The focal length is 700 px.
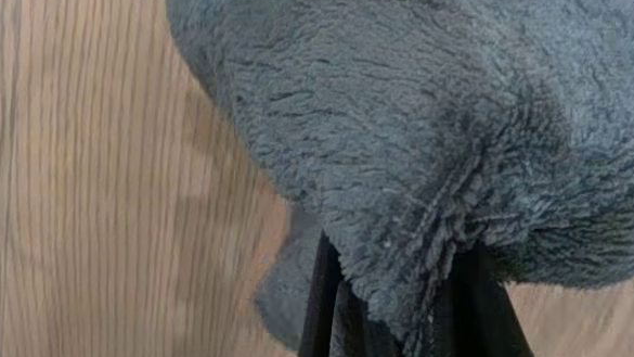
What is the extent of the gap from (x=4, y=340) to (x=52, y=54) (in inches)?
6.77

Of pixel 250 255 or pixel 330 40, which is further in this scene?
pixel 250 255

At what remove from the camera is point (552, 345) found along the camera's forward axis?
34.4 cm

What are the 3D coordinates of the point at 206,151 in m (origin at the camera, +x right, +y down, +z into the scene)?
(-0.054, -0.013, 0.352)

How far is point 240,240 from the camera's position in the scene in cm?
36.3

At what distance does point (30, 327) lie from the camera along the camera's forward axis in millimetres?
402

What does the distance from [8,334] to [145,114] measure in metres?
0.16

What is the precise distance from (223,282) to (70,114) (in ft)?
0.38

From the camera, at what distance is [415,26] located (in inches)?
4.73

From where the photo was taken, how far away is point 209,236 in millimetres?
365

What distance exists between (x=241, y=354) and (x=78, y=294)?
97mm

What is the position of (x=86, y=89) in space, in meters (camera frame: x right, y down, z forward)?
(-0.113, -0.043, 0.355)

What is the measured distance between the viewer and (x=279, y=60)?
13.0 centimetres

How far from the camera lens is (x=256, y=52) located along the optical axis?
0.14 m

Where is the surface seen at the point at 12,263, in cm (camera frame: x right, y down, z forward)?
(-16.8, 4.7, 39.1)

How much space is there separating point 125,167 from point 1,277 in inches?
4.12

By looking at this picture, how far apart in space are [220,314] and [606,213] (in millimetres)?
288

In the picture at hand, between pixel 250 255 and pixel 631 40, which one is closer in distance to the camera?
pixel 631 40

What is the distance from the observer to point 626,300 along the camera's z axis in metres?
0.33

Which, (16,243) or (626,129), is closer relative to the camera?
(626,129)

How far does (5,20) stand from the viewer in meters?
0.35
